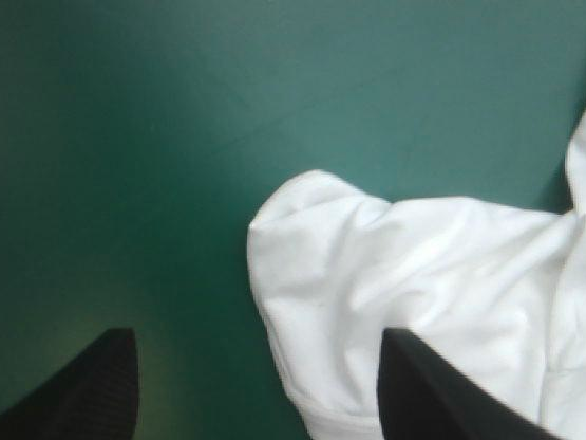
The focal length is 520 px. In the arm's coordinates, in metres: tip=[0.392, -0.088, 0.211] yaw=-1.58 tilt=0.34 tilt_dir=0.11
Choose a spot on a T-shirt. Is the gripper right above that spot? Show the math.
T-shirt: pixel (420, 286)
Going straight down, the gripper lands at: (272, 288)
Error right in the image ≈ 0.069 m
Error up in the image ≈ -0.001 m
Image right, in the arm's axes = (cos(yaw), sin(yaw)) = (cos(-1.58), sin(-1.58)) = (-0.009, -1.000)
Image up, in the arm's axes = (-sin(yaw), cos(yaw)) = (1.000, -0.009)
Move = error right × image right + error up × image up = 0.069 × (-0.009, -1.000) + (-0.001) × (1.000, -0.009) = (-0.002, -0.069) m
Goal = tip + move = (0.392, -0.088) + (-0.002, -0.069) = (0.390, -0.157) m
Distance to move = √((-0.002)² + (-0.069)²) = 0.069 m
Lined up (within 0.02 m)? 0.069 ≥ 0.02, so no
